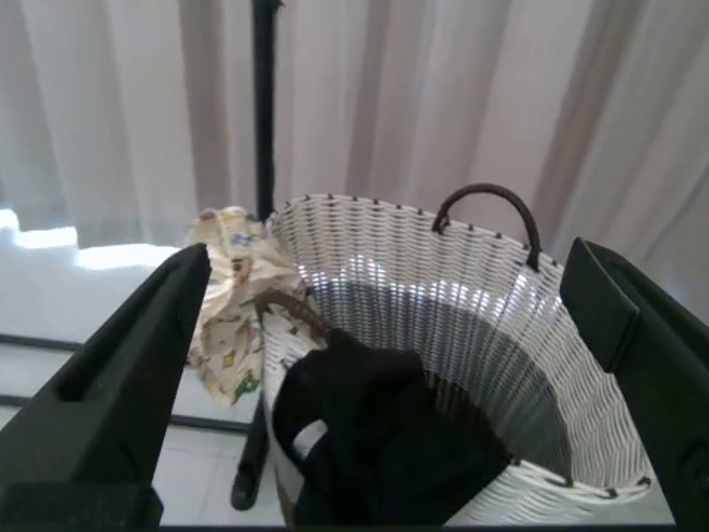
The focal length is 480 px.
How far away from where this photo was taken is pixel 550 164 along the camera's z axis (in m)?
1.050

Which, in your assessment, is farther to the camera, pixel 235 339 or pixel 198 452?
pixel 198 452

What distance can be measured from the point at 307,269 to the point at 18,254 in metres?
0.872

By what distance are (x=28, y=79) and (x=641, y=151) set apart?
4.421 feet

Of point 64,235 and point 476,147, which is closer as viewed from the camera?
point 476,147

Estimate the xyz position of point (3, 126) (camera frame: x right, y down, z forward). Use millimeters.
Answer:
(-810, -322, 1092)

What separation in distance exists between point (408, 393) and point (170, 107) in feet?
2.842

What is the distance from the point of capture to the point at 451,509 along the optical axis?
386mm

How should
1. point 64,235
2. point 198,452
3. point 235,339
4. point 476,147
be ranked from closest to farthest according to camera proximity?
point 235,339 → point 198,452 → point 476,147 → point 64,235

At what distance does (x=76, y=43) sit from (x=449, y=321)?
913mm

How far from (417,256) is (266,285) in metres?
0.298

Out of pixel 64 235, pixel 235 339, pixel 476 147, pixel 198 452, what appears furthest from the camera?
pixel 64 235

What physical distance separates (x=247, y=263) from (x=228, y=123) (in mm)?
646

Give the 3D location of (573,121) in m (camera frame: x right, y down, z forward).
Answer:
(0.457, -0.301, 0.998)

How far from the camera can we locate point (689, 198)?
1126 mm

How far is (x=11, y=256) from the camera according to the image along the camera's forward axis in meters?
1.170

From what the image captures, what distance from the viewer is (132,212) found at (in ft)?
3.843

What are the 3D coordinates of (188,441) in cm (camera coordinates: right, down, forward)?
(-30.1, 31.7, 86.7)

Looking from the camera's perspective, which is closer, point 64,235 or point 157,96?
point 157,96

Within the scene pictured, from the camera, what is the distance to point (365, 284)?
78.3 cm

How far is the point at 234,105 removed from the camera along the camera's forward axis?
99.4cm

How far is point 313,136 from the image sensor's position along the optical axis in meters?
1.015

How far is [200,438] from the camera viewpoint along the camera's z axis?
875 mm
